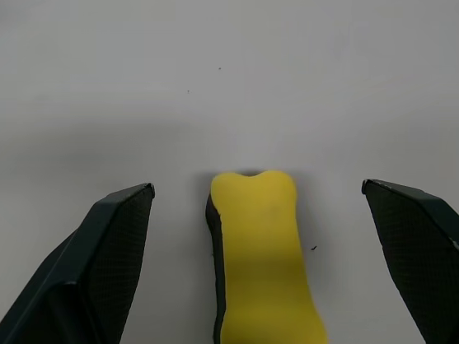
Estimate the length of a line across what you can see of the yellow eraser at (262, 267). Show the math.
Actual size ≈ 3.5 cm
Endpoints: (215, 271), (305, 265)
Size in pixels = √((305 - 215)² + (271 - 265)²) = 90 px
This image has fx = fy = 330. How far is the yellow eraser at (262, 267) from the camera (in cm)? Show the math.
Distance = focal length · actual size / size in pixels = 330 · 3.5 / 90 = 12.8 cm
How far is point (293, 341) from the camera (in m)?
0.109
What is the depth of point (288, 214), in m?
0.132
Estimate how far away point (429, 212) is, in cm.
7.2
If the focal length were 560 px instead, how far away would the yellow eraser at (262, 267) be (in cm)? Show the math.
Distance = focal length · actual size / size in pixels = 560 · 3.5 / 90 = 21.8 cm
